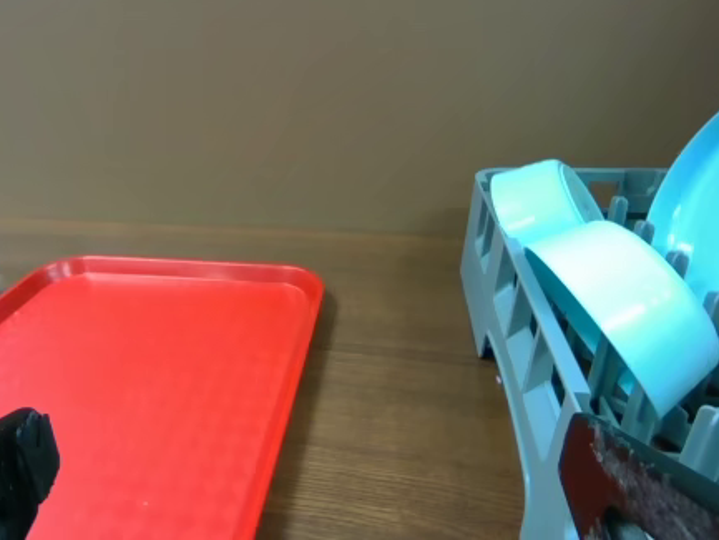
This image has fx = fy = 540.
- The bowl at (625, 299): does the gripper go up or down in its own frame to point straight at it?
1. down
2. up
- 1.
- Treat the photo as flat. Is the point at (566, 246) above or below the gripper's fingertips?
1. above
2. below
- 1.
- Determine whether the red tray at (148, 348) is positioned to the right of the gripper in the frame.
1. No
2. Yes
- 1.
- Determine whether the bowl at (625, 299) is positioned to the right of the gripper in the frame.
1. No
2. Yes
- 2.
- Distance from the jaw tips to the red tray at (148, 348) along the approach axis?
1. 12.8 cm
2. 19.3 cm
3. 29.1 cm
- 3.
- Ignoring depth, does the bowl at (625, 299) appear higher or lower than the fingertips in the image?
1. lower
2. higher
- 2.
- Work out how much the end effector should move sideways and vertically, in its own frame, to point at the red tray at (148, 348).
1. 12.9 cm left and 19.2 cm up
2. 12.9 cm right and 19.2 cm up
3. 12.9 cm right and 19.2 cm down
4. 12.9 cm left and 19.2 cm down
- 4.
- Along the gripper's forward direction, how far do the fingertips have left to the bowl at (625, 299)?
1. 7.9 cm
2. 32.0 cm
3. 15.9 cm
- 3.
